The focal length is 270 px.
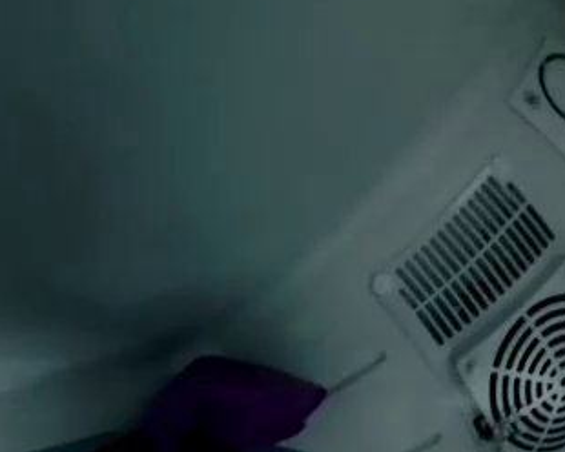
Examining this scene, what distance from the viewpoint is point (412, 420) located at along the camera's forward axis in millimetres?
142

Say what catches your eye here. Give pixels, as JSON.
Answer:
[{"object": "slotted vent", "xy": [472, 261]}, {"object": "purple cloth", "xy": [226, 400]}, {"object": "white inner wall", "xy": [133, 101]}, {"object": "round fan grille", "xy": [560, 363]}]

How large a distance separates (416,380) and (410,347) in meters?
0.02

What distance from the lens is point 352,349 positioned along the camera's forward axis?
0.528 feet

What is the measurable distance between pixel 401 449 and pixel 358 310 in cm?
8.9

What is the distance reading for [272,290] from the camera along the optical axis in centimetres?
17.6

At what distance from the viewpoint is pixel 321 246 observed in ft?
0.56

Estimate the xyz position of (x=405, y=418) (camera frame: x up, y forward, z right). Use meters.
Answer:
(-0.103, 0.143, 0.081)

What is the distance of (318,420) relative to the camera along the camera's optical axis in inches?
6.18

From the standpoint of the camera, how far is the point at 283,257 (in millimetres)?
157

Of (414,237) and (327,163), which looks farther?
(414,237)

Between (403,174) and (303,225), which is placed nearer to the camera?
(303,225)

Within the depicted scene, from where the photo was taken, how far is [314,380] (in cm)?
16.3

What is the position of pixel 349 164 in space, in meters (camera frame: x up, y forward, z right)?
(0.027, 0.133, 0.030)

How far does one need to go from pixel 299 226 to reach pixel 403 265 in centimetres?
6.5

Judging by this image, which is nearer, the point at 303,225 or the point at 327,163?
the point at 327,163

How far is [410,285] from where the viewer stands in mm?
158

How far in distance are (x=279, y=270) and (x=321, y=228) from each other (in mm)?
33
